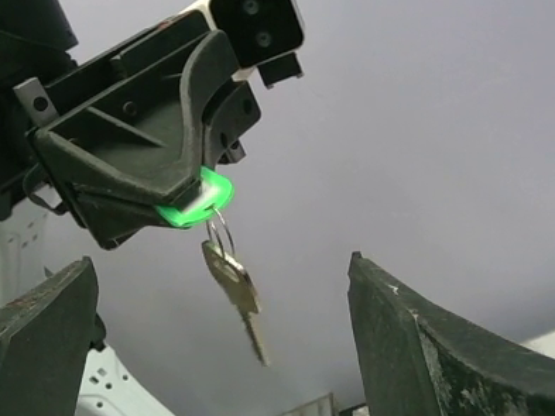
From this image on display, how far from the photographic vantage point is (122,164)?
197 millimetres

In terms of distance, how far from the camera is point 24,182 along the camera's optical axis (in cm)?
35.7

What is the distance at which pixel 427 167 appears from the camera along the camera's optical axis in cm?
68.7

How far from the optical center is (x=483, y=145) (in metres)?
0.675

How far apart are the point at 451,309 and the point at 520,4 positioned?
384 millimetres

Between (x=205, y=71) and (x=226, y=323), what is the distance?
1.930 feet

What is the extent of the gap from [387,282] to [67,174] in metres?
0.142

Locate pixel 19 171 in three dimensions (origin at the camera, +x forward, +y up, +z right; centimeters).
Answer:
(34.1, 2.3, -16.4)

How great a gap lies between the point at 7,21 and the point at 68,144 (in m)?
0.109

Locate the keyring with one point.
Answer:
(215, 234)

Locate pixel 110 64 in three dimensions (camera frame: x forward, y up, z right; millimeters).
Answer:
(241, 64, -74)

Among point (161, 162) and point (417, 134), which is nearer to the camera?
point (161, 162)

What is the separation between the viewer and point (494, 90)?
25.69 inches

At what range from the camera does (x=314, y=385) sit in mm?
812

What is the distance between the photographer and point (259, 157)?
694 mm

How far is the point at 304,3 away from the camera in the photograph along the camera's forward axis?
2.053ft

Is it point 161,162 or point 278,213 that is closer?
point 161,162

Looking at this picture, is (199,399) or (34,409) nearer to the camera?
(34,409)
